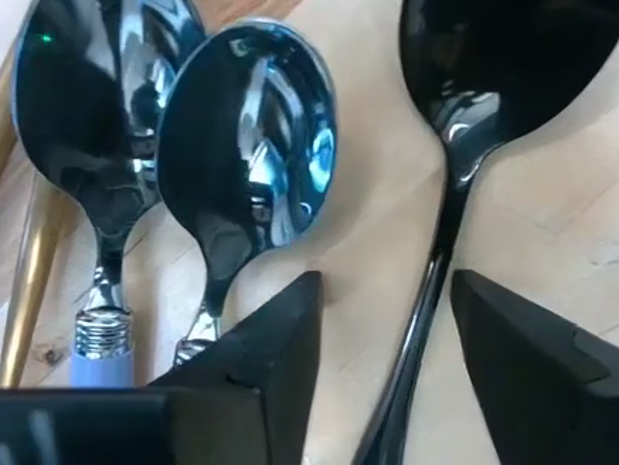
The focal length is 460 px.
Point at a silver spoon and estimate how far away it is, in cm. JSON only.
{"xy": [247, 136], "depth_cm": 9.7}
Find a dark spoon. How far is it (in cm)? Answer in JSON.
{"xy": [514, 17], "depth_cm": 8.6}
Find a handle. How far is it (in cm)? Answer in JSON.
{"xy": [401, 384], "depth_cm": 11.2}
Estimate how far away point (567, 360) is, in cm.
6.4
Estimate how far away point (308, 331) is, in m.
0.082
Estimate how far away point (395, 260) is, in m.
0.107
